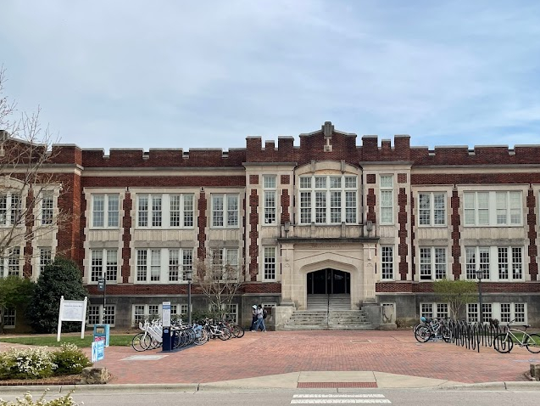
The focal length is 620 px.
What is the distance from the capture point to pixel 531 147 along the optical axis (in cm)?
4081

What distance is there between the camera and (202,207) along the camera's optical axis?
42.9m

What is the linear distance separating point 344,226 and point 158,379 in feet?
84.6

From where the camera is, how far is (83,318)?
29205mm

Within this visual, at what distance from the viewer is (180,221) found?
141ft

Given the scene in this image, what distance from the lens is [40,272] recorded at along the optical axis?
1614 inches

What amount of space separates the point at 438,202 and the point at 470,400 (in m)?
30.4

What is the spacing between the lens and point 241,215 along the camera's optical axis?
42520 millimetres

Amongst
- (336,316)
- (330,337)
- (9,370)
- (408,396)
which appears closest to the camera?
(408,396)

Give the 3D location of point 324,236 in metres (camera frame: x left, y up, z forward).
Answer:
(-3.52, -2.17, 40.08)

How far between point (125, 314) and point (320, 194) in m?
15.1

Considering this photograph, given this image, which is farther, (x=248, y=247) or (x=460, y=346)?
(x=248, y=247)

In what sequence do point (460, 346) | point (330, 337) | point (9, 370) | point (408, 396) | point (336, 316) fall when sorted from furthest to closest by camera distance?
point (336, 316)
point (330, 337)
point (460, 346)
point (9, 370)
point (408, 396)

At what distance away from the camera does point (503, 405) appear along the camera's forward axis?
36.9ft

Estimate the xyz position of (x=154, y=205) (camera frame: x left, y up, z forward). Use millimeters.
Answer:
(7753, -246, 43217)

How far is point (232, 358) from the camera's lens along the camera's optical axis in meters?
20.3

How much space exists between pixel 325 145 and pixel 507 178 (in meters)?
12.5

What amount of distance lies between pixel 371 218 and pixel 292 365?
23.5 meters

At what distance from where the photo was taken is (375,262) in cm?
3977

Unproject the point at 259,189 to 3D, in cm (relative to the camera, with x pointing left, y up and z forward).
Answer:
(64, 85, 4174)

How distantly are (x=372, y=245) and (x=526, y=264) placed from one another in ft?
34.5

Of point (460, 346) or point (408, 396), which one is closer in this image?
point (408, 396)
